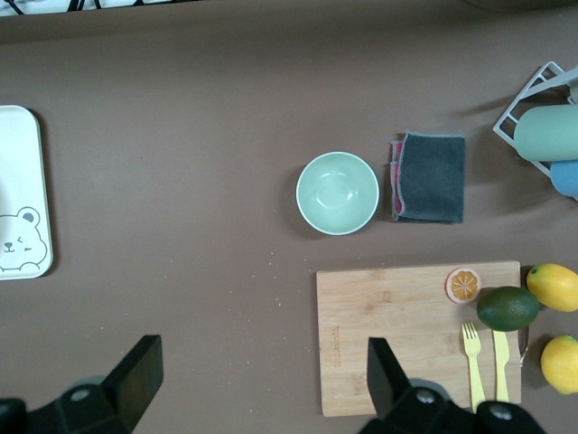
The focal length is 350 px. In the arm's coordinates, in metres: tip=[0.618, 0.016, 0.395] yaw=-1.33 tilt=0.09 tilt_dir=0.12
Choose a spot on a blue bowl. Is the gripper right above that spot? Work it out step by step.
Blue bowl: pixel (338, 189)
Spot straight below the gripper: (279, 249)
Offset right in the picture ≈ 0.092 m
Offset up in the picture ≈ 0.094 m
Picture right, in the arm's axes = (cos(yaw), sin(yaw)) = (cos(-1.33), sin(-1.33)) = (0.238, -0.971)
Picture up, in the arm's axes = (-sin(yaw), cos(yaw)) = (0.971, 0.238)
Move = offset right · picture right + offset up · picture up = 0.092 · (0.238, -0.971) + 0.094 · (0.971, 0.238) = (0.113, -0.067) m
Goal = tip + move = (0.618, 0.016) + (0.113, -0.067) = (0.731, -0.051) m
Distance to move = √(0.113² + (-0.067)²) = 0.131 m
Lined up (within 0.02 m)? 0.131 ≥ 0.02, so no
